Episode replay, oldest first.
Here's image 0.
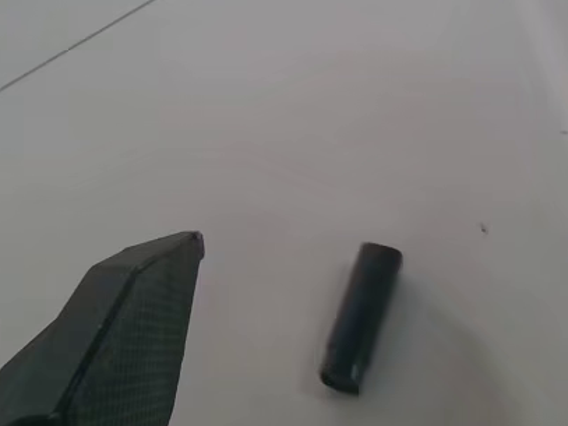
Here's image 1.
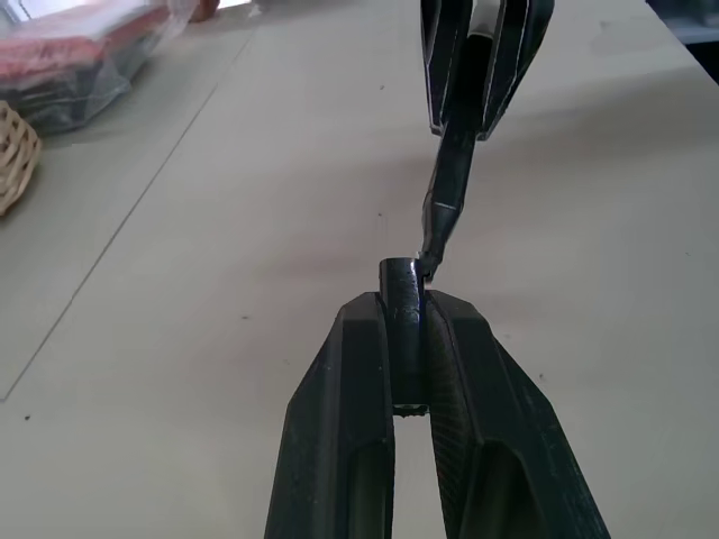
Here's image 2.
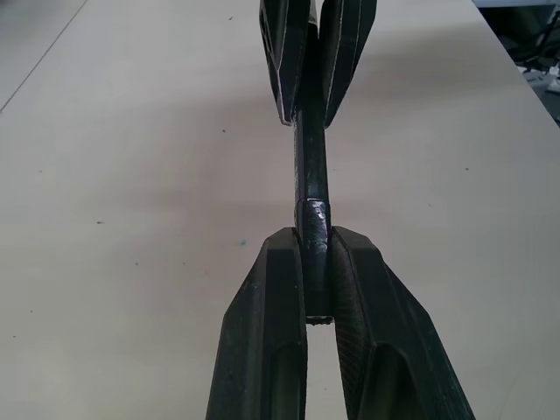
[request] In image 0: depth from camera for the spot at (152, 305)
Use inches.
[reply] Roughly 3.1 in
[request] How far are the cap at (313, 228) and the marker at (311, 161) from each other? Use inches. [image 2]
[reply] Roughly 0.9 in
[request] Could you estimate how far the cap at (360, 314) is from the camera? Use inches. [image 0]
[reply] Roughly 4.5 in
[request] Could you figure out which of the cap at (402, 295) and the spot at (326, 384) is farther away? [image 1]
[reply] The cap at (402, 295)
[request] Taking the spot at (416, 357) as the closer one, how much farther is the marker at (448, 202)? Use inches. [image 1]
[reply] Roughly 1.0 in
